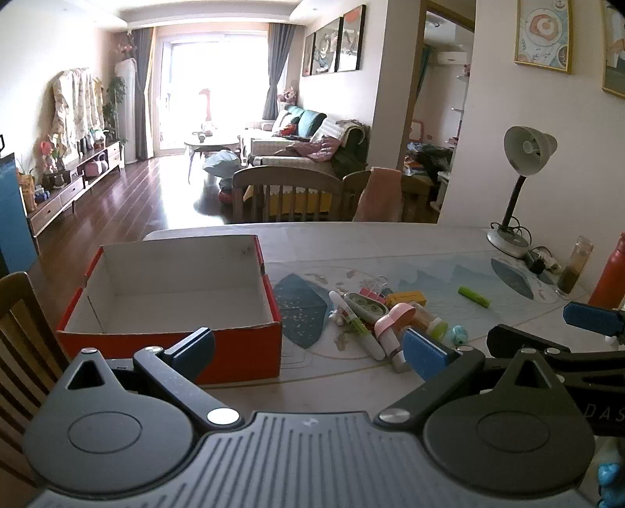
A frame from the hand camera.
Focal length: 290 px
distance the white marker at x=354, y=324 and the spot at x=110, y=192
362.9 centimeters.
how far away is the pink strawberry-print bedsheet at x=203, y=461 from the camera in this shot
Not visible.
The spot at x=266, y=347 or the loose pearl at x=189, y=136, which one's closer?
Not in frame.
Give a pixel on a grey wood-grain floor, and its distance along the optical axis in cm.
Grey wood-grain floor not found.
